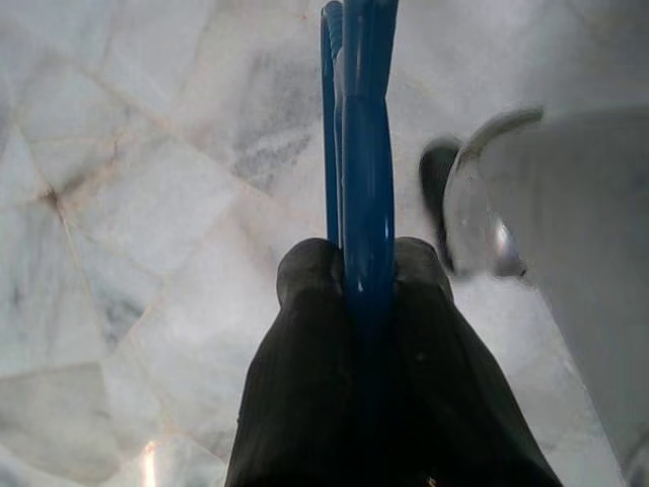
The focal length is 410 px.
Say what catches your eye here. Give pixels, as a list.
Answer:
- blue hanger (361, 153)

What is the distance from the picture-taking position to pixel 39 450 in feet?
2.826

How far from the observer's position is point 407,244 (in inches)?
3.46

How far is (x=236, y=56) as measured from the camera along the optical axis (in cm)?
60.2

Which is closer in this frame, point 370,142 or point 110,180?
point 370,142

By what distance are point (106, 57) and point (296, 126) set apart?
0.326 m

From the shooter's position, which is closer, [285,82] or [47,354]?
[285,82]

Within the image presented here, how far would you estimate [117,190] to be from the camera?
68.2 cm

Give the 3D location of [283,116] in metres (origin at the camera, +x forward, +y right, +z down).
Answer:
(0.606, -0.060, -0.193)

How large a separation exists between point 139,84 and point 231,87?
6.05 inches

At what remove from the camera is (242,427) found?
62mm

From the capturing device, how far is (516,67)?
541mm

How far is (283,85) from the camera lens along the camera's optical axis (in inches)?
23.56

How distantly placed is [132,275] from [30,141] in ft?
0.935

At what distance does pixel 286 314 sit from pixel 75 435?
988 millimetres

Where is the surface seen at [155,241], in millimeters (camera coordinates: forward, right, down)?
(688, -284, -7)

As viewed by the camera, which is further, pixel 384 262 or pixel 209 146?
pixel 209 146

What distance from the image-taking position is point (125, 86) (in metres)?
0.641
